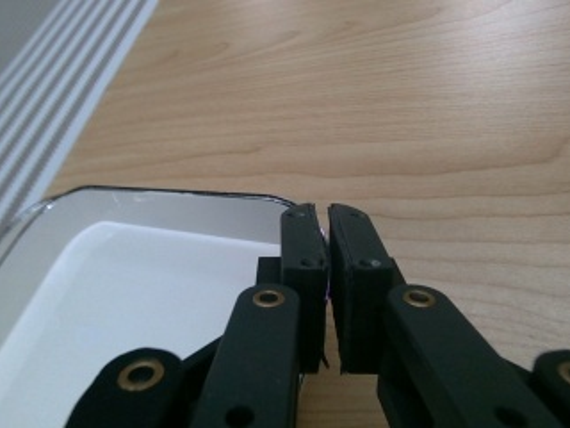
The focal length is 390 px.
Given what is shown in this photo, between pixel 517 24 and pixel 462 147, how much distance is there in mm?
80

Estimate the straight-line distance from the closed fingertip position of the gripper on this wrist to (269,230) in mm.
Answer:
48

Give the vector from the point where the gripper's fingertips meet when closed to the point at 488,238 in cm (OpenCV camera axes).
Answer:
(6.3, 0.2, 2.4)

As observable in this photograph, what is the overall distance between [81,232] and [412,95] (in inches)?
6.69

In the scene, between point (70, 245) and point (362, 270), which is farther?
point (70, 245)

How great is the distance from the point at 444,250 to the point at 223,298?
0.278 feet

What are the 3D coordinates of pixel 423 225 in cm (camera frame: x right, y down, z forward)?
(5.3, 0.4, 14.7)

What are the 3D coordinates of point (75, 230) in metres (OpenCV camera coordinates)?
(-0.098, 0.008, 0.182)

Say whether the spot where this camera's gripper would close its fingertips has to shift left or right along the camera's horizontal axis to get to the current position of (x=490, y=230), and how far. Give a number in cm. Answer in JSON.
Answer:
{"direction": "right", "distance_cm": 6.4}

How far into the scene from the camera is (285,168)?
0.18 meters

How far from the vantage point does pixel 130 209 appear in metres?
0.18

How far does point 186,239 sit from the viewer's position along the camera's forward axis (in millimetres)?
172

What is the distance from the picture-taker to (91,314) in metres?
0.16

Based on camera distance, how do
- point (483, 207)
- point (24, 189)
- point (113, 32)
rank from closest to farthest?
point (483, 207) → point (24, 189) → point (113, 32)

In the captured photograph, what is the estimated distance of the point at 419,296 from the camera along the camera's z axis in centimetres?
7.3

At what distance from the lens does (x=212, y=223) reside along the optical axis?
6.52 inches

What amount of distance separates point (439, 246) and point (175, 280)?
0.11 m

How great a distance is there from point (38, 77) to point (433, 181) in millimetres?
338

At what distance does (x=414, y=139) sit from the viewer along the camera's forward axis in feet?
0.56

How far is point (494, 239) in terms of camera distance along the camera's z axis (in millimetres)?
136

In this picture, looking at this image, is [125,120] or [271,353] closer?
[271,353]

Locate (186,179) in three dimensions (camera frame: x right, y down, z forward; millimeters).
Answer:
(-52, -18, 204)

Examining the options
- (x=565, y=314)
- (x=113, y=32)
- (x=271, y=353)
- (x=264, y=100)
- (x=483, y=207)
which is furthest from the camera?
(x=113, y=32)

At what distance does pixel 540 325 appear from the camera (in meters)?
0.12

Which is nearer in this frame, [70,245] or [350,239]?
[350,239]

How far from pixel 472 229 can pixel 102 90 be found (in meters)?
0.27

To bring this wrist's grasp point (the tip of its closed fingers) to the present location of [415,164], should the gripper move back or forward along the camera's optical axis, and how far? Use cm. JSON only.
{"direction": "forward", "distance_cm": 5.0}
